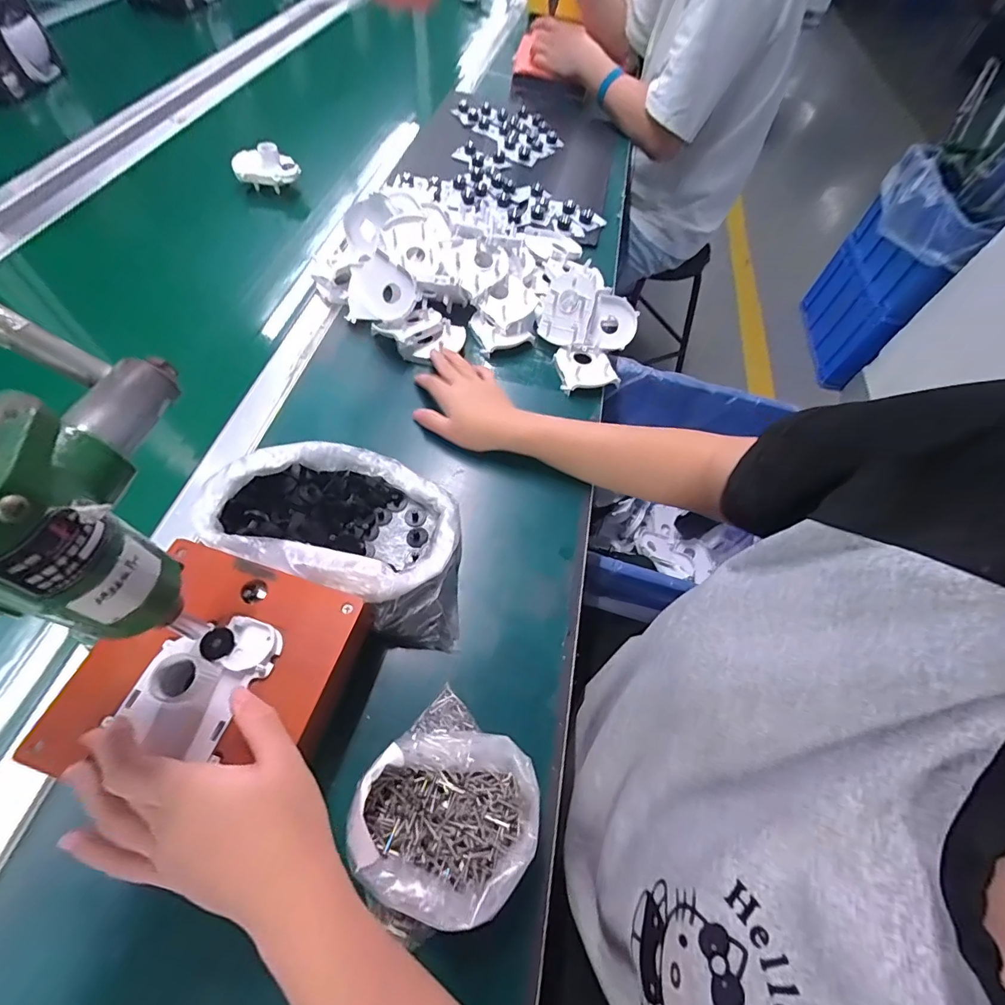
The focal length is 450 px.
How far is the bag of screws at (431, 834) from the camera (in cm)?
29.6
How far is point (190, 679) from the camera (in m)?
0.266
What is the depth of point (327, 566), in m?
0.367
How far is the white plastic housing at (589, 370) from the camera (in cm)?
54.4
